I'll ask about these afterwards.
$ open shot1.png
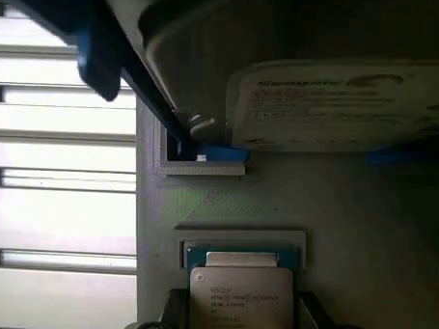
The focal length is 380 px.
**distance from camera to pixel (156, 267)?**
approximately 17.2 centimeters

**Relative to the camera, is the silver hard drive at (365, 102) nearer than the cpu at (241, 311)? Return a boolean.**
true

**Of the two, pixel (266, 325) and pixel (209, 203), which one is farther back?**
pixel (209, 203)

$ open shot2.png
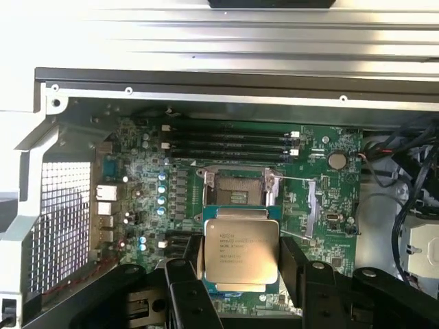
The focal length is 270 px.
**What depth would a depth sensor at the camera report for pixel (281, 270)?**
approximately 13.5 centimeters

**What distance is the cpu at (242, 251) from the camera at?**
approximately 13.9 centimeters

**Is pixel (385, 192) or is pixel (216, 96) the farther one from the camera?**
pixel (385, 192)

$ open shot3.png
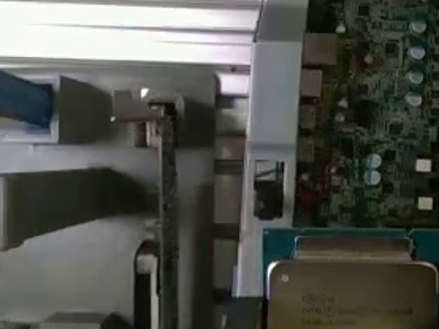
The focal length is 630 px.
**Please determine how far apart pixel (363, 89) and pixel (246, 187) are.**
approximately 16.6 centimeters

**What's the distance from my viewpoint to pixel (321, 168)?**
approximately 35.2 centimeters

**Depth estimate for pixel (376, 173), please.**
approximately 34.3 centimeters

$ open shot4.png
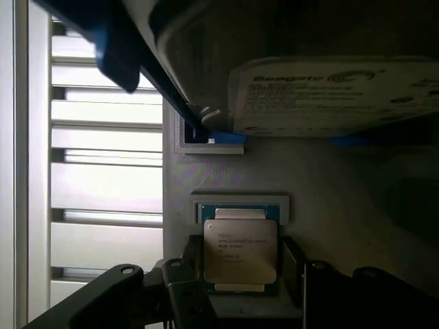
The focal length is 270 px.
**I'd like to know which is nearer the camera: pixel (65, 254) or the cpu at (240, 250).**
the cpu at (240, 250)

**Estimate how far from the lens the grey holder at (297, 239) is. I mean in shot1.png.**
approximately 16.1 centimeters

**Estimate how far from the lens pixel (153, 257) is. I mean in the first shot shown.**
approximately 17.2 centimeters

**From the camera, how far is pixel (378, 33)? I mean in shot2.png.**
approximately 17.2 centimeters

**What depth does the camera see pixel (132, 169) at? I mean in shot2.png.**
approximately 33.3 centimeters

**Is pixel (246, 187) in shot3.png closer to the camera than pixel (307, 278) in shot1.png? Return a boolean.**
false

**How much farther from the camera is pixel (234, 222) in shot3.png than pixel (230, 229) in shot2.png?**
24.1 centimeters

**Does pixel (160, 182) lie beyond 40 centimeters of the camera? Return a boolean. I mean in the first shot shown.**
false

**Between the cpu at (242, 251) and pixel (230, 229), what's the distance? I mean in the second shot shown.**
approximately 1.2 centimeters

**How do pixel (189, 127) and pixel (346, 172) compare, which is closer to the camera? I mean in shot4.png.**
pixel (189, 127)

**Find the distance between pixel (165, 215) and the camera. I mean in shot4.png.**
approximately 16.9 centimeters

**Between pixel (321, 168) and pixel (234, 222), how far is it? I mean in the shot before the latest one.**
approximately 6.5 centimeters

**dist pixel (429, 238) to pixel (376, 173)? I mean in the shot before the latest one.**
approximately 20.3 centimeters

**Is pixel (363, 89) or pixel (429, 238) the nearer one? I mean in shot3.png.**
pixel (429, 238)

